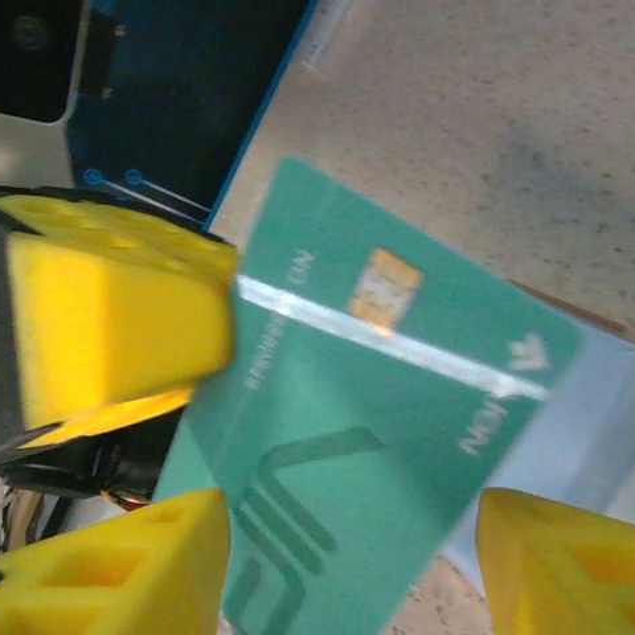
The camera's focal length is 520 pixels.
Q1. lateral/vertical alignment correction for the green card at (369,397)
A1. 0.1 inches right, 1.0 inches up

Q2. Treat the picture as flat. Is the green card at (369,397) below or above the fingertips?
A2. above

